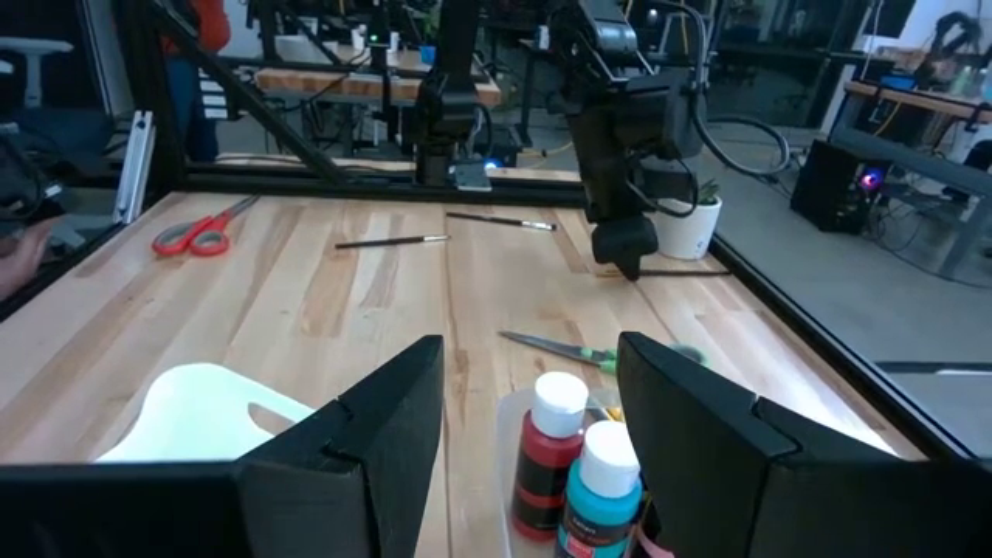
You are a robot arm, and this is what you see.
Must the end effector translate rightward to align with the red paint bottle?
(A) No (B) Yes
(B)

Would you say the end effector should go up or down, in its camera view, to point directly at the red paint bottle?
(A) down (B) up
(A)

What is the depth gap between the gripper fingertips and the red paint bottle, along the approach direction only?
(A) 9.1 in (B) 4.2 in (C) 19.5 in
(B)

